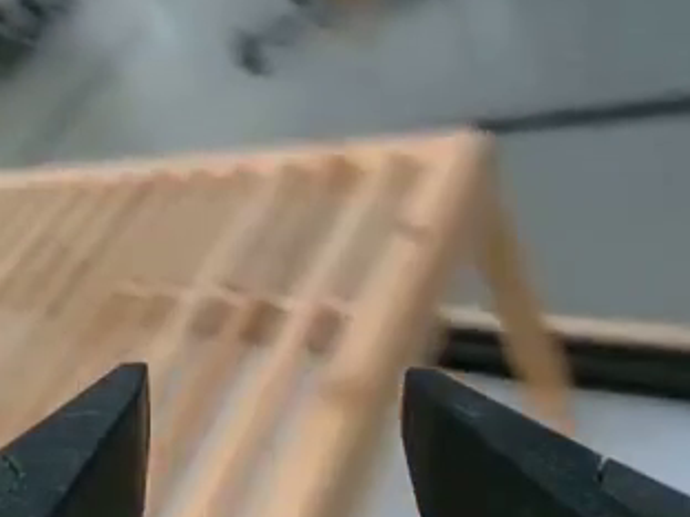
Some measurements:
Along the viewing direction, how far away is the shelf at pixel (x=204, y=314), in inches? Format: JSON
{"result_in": 10.7}
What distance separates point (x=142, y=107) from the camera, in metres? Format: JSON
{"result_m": 2.815}
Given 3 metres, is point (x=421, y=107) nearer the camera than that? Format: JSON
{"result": true}
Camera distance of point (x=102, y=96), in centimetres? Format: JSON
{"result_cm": 308.8}
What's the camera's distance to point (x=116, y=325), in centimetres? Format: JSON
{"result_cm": 28.8}
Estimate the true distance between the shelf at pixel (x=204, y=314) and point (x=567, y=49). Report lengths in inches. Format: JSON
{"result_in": 76.9}
